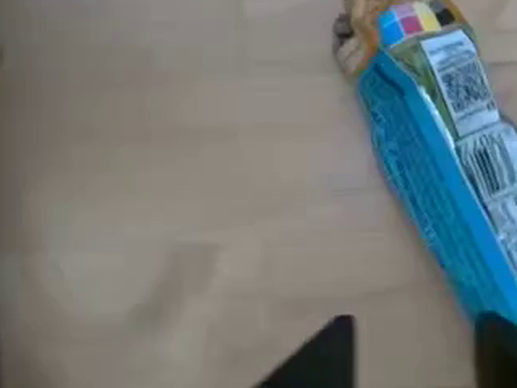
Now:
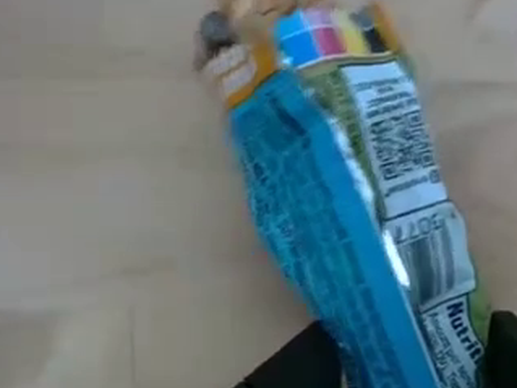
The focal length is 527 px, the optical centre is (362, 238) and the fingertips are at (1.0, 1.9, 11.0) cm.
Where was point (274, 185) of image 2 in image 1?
[385, 123]
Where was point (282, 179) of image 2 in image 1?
[389, 118]
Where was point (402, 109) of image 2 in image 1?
[465, 62]
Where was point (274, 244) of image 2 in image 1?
[387, 162]
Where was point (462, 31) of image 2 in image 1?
[490, 28]
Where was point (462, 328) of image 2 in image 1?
out of view
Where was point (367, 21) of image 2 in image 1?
[438, 5]
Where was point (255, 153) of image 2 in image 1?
[371, 104]
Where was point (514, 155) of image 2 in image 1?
out of view
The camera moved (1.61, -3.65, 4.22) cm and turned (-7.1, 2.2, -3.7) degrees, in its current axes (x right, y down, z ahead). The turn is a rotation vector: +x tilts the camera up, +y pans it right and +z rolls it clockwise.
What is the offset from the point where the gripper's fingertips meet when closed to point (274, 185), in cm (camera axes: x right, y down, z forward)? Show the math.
Match in image 1: (385, 123)
Lens distortion: small
Without the rotation = (385, 123) rotated by (7.1, -2.2, 3.7) degrees = (375, 54)
Parallax in y = 54 - 185 = -131 px
Pixels from centre = 54 - 238 = -184 px
Depth = (focal length · move down - pixels from centre · move ahead) / parallax = (527 · (-3.65) - (-184) · 4.22) / (-131) = (-1923.55 - (-776.48)) / (-131) = -1147.07 / (-131) = 8.8 cm
Right of the camera = (x - centre x) · depth / focal length = (274 - 362) · 8.8 / 527 = -1.5 cm
Down from the camera = (y - centre y) · depth / focal length = (185 - 238) · 8.8 / 527 = -0.9 cm
Offset = (right, down, depth) - fingertips = (-1.5, -0.9, 8.8) - (1.0, 1.9, 11.0) = (-2.5, -2.8, -2.2) cm
Between the fingers? no
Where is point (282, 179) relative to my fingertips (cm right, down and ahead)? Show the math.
Match in image 1: (389, 118)
Lens distortion: small
Without the rotation = (389, 118) rotated by (7.1, -2.2, 3.7) degrees = (379, 49)
Parallax in y = 49 - 179 = -130 px
Pixels from centre = 49 - 238 = -189 px
Depth = (focal length · move down - pixels from centre · move ahead) / parallax = (527 · (-3.65) - (-189) · 4.22) / (-130) = (-1923.55 - (-797.58)) / (-130) = -1125.97 / (-130) = 8.7 cm
Right of the camera = (x - centre x) · depth / focal length = (282 - 362) · 8.7 / 527 = -1.3 cm
Down from the camera = (y - centre y) · depth / focal length = (179 - 238) · 8.7 / 527 = -1.0 cm
Offset = (right, down, depth) - fingertips = (-1.3, -1.0, 8.7) - (1.0, 1.9, 11.0) = (-2.3, -2.9, -2.3) cm
Between the fingers? no
